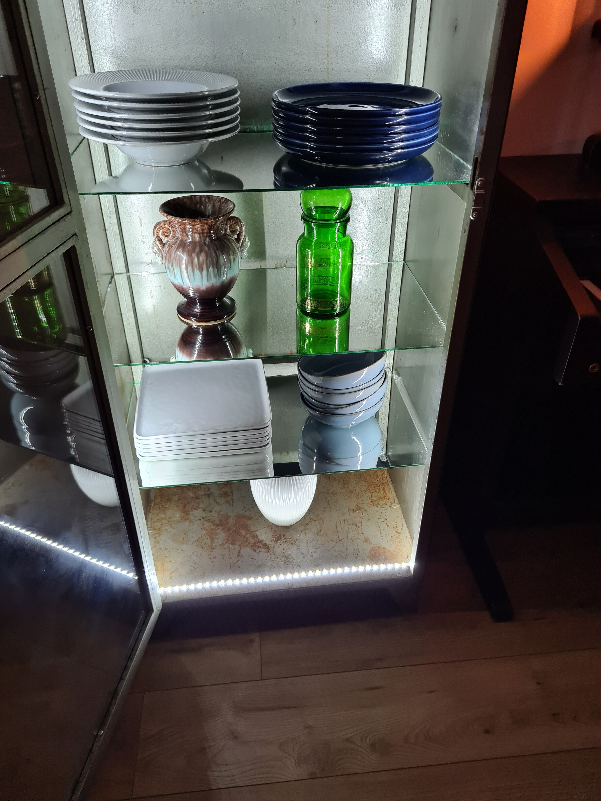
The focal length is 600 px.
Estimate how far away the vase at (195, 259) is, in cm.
109.7
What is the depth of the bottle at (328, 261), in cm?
110.8
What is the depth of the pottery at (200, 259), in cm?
109.7
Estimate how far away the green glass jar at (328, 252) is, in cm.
110.8
